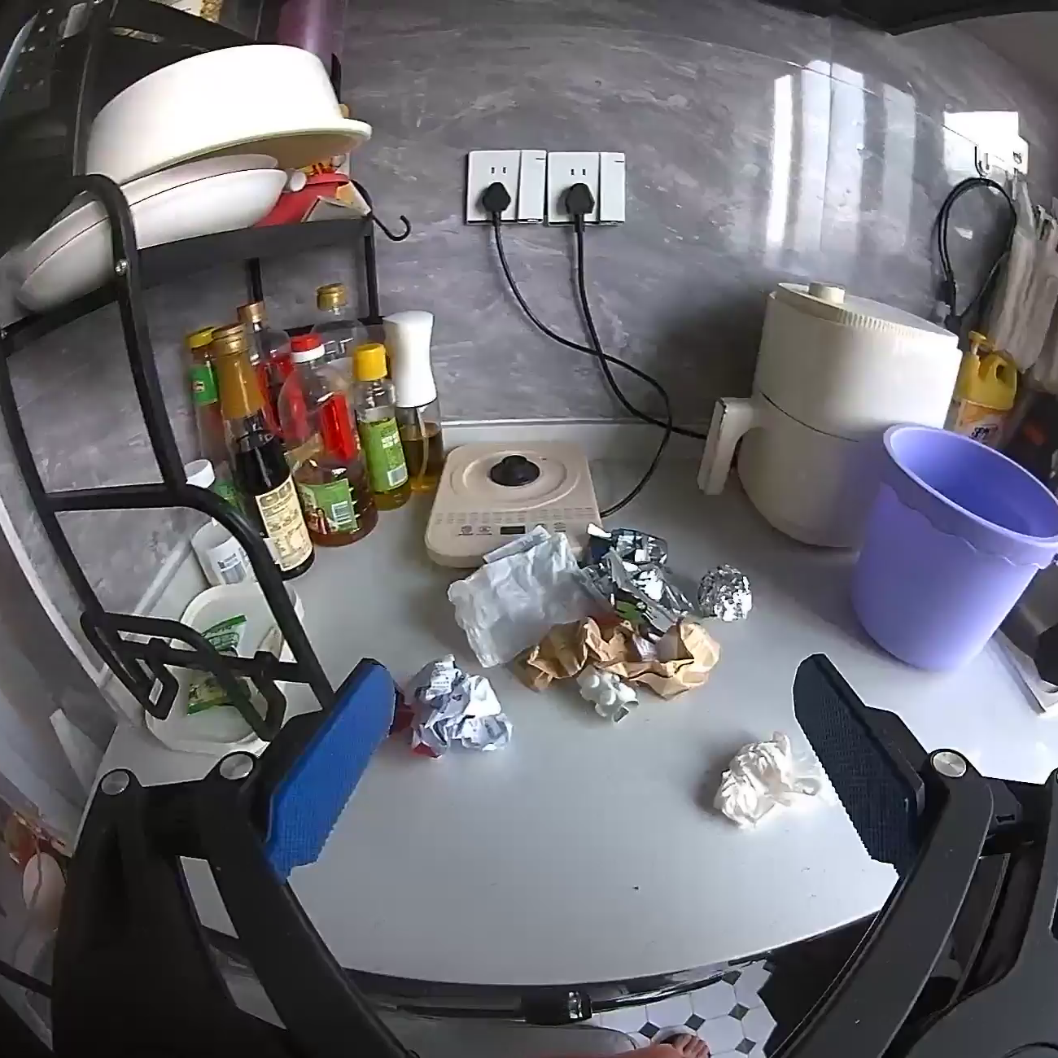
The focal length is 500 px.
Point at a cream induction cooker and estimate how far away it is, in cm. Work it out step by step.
Location: (494, 490)
Edges: (433, 506), (596, 502)
Span in the image = sqrt((596 - 433)^2 + (506 - 502)^2) = 163 px
True span: about 17.0 cm
Distance from the camera = focal length * true span / span in the image = 500 * 17.0 / 163 = 52.1 cm
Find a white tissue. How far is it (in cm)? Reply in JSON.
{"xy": [761, 780], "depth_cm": 28.3}
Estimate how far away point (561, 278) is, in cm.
53.1
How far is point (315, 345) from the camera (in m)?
0.39
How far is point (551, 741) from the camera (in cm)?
32.0
